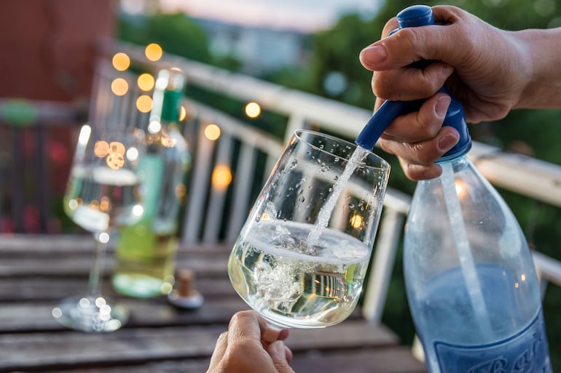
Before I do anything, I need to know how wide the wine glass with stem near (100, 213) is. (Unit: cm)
about 8.1 centimetres

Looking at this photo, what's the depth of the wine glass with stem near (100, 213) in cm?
about 97.3 centimetres

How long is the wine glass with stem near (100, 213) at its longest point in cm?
about 22.0 centimetres

